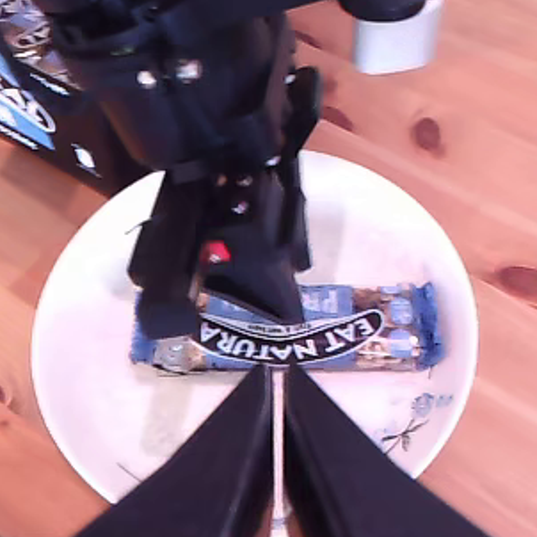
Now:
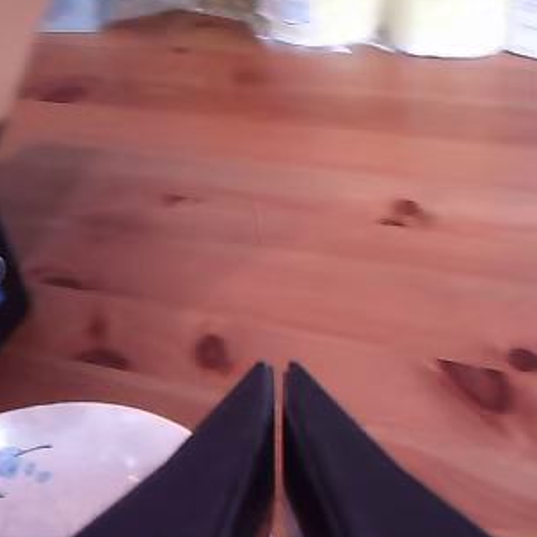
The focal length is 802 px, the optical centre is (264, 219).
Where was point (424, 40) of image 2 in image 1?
out of view
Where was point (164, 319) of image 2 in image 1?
[388, 93]
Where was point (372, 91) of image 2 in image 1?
out of view
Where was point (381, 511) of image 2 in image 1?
on the gripper
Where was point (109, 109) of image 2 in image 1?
out of view
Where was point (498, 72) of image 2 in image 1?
out of view
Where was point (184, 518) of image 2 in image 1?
on the gripper
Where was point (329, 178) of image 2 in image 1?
out of view
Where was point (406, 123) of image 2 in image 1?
out of view
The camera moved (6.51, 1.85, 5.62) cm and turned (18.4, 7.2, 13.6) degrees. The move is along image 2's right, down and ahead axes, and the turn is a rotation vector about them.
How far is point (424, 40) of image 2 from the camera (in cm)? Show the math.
Match in image 1: out of view, so can't triangulate
Depth ≈ 61.4 cm
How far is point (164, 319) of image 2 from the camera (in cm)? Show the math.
Match in image 1: (388, 93)
Lens distortion: small
Without the rotation = (388, 93) rotated by (-18.4, -7.2, -13.6) degrees = (284, 337)
Parallax in x = 284 - 164 = 120 px
Pixels from centre = 284 - 264 = 20 px
Depth = (focal length * move right - pixels from centre * move ahead) / parallax = (802 * 6.51 - 20 * 5.62) / 120 = (5221.02 - 112.4) / 120 = 5108.62 / 120 = 42.6 cm
